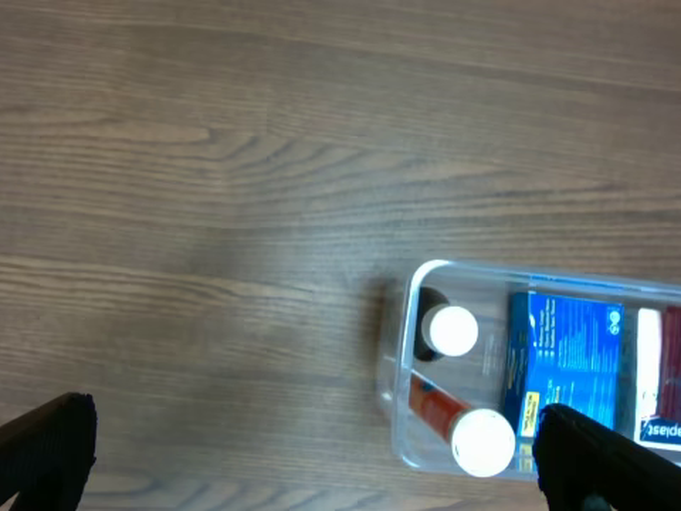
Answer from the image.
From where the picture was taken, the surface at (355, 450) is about 14.7 inches away.
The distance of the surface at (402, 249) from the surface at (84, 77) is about 11.7 inches.
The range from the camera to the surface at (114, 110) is 14.4 inches.
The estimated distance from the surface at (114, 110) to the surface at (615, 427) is 18.8 inches.
